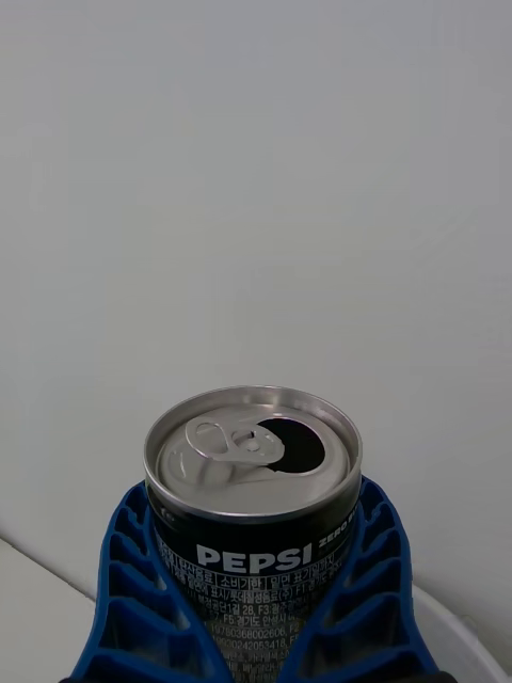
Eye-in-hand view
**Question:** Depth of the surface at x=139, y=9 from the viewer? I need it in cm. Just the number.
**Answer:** 20.3

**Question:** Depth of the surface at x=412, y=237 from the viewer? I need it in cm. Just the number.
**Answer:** 17.5

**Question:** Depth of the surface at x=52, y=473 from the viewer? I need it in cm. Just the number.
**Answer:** 42.1

